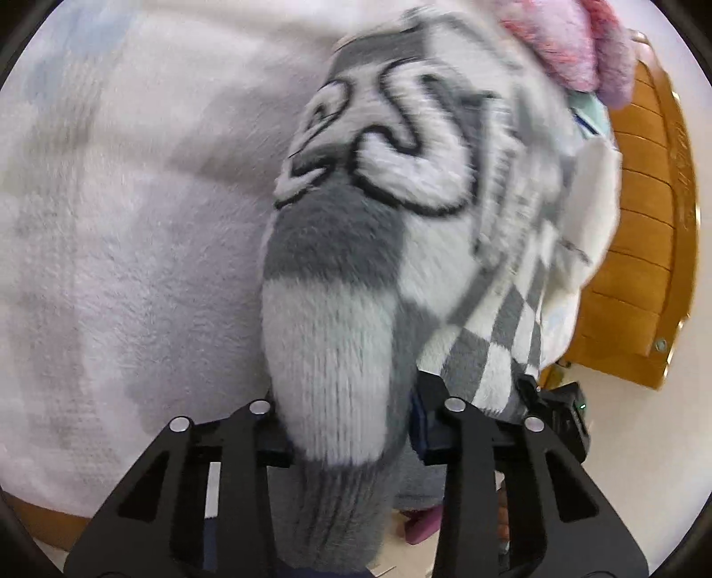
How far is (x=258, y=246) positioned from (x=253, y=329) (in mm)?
48

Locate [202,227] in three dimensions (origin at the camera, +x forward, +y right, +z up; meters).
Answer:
(0.121, -0.078, 0.030)

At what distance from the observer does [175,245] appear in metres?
0.11

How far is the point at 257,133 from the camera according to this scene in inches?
4.88

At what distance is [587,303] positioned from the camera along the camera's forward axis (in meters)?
0.79

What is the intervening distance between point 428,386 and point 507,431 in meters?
0.03

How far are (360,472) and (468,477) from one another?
0.04 metres

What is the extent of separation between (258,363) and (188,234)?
0.09m

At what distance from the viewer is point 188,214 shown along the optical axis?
4.52 inches

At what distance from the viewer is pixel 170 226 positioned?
0.363 feet

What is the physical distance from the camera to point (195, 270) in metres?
0.12

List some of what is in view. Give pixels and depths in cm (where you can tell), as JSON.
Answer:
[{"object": "pink fuzzy garment", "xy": [578, 40]}, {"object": "white fleece blanket", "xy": [133, 222], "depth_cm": 9.7}, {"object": "fluffy grey-and-white checkered sweater", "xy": [400, 187]}]

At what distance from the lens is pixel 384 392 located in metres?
0.08

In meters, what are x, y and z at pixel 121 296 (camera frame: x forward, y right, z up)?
(0.100, -0.118, -0.005)

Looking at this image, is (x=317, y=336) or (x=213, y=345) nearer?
(x=317, y=336)

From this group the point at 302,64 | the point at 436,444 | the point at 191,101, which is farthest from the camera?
the point at 302,64

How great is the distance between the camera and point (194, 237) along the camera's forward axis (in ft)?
0.39

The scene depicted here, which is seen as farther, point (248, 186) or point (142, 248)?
point (248, 186)
